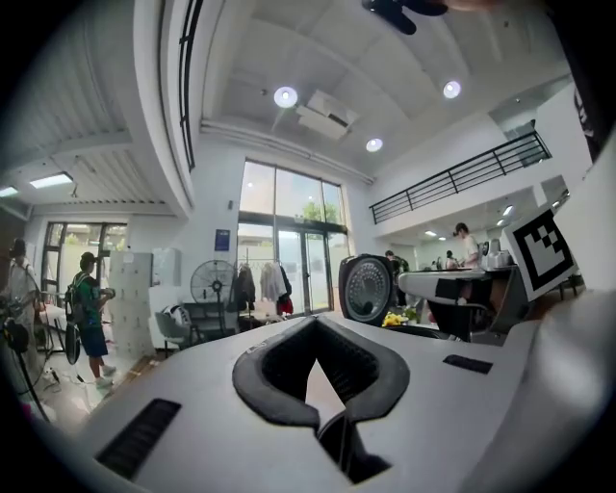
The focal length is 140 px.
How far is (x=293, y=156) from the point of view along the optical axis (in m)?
4.06

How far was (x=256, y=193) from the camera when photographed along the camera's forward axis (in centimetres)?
358.0

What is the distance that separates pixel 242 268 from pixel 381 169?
5973 mm

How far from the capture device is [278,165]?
4.09m

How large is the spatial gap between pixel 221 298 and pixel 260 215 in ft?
6.99

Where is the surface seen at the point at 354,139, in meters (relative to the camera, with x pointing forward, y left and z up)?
(4.454, -1.477, 3.826)

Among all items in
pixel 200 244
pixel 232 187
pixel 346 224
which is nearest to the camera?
pixel 200 244

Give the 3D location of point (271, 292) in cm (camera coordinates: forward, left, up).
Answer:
(284.6, 84.6, -95.2)

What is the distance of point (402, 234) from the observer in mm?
5024

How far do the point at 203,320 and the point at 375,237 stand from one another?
5719 mm

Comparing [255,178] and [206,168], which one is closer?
[206,168]

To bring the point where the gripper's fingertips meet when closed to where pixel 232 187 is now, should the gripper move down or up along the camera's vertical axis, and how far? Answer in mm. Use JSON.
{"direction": "up", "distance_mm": 1437}

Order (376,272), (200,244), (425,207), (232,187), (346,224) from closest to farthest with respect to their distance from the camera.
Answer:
(376,272), (200,244), (232,187), (425,207), (346,224)

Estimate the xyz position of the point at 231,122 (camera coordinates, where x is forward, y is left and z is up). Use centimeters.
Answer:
(306.9, 230.7, 347.3)

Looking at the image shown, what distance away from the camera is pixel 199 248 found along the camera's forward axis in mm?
2442

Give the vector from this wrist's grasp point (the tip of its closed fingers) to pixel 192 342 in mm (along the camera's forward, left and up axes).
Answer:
(1052, 1336, -1014)

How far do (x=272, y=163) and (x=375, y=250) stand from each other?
4704mm

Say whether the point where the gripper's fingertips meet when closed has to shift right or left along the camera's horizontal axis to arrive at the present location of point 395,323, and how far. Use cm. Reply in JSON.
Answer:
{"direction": "right", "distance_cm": 40.5}

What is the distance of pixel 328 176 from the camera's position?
4.88 m

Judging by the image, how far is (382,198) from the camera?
16.889 feet

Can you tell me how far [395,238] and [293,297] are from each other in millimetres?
4748

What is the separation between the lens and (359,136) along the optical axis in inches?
170.45

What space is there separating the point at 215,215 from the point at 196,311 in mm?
1944

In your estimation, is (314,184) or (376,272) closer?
(376,272)

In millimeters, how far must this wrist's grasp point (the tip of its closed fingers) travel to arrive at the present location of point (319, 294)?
4109

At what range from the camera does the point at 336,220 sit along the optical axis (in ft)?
16.40

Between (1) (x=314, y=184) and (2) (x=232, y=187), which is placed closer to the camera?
(2) (x=232, y=187)
